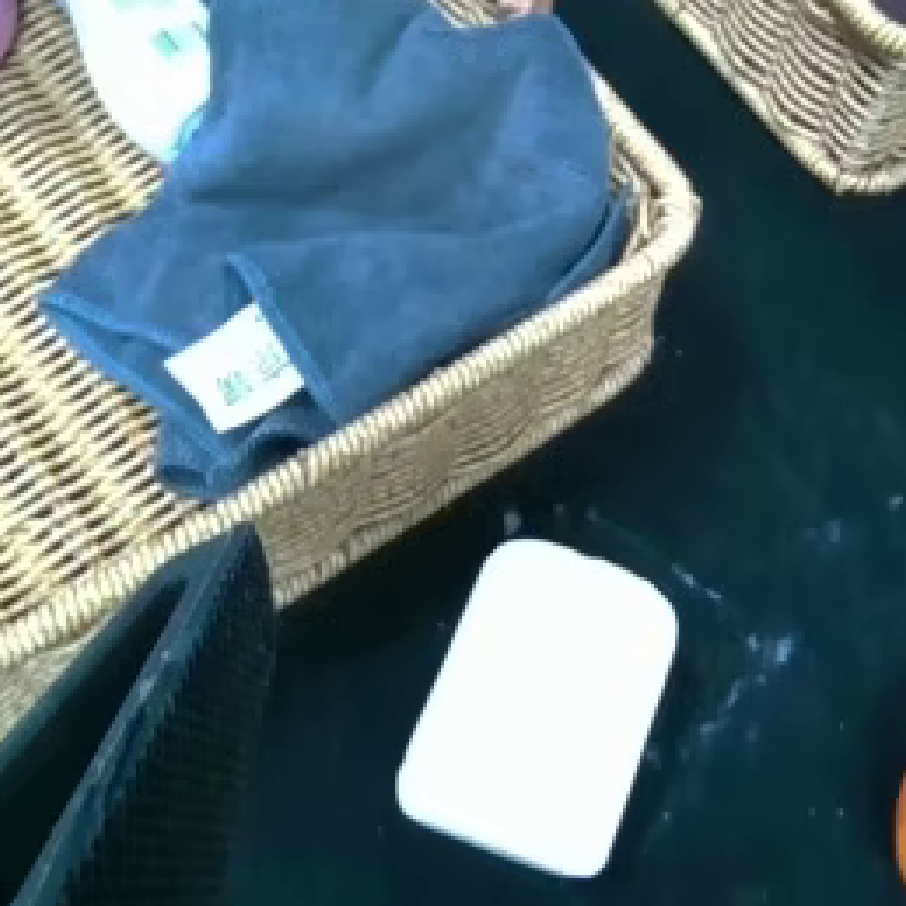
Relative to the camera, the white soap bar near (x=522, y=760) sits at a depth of 0.300 meters.
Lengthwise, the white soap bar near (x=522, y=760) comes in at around 0.085 meters.
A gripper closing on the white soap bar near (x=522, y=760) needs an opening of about 0.059 meters.
